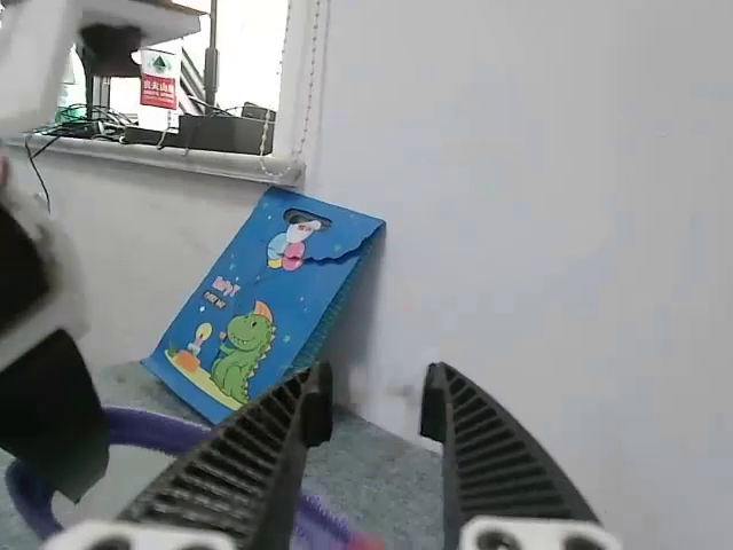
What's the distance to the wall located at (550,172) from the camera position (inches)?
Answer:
The camera is 17.6 inches from the wall located at (550,172).
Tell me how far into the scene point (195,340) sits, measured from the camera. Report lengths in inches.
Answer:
22.1 inches, roughly.
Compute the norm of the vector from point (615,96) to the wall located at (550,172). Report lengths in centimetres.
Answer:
Roughly 7.5 centimetres.
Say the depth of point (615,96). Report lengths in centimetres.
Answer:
It's roughly 41.6 centimetres from the lens.
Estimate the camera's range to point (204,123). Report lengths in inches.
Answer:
29.4 inches, roughly.
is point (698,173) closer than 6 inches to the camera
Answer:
no
